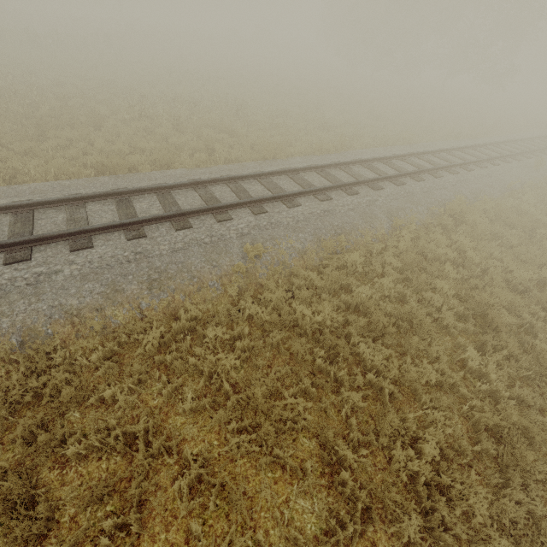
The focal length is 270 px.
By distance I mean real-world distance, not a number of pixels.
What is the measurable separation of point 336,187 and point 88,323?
7.93 m

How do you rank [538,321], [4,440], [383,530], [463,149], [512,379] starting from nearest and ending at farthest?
1. [383,530]
2. [4,440]
3. [512,379]
4. [538,321]
5. [463,149]

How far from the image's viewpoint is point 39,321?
186 inches

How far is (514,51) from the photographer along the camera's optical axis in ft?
95.6

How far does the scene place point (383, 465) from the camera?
416cm

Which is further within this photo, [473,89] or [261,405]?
[473,89]

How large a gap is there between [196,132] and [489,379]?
535 inches

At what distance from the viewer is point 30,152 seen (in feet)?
31.6

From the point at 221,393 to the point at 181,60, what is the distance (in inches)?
1355

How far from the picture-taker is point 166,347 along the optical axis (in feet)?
16.9

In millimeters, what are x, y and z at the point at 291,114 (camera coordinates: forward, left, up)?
(18438, -1239, 10746)

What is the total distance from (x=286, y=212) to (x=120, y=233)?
14.2 ft

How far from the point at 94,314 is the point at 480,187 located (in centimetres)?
1439

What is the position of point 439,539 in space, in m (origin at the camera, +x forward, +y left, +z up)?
(3.47, -2.11, -3.38)

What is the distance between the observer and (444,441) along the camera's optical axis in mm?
4156

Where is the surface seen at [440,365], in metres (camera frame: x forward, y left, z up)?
(5.21, -3.19, -1.75)

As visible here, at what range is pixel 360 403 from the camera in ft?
14.5

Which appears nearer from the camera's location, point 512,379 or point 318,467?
point 318,467

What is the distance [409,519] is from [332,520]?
1.09 m

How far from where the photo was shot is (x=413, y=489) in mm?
3955

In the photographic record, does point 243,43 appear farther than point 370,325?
Yes

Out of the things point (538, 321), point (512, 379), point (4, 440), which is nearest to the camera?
point (4, 440)
